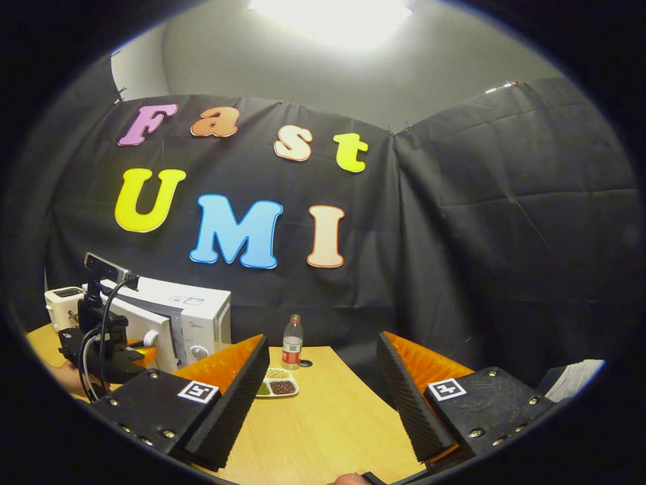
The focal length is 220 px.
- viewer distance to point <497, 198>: 609 millimetres
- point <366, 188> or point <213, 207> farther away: point <366, 188>
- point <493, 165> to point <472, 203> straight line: 223 millimetres
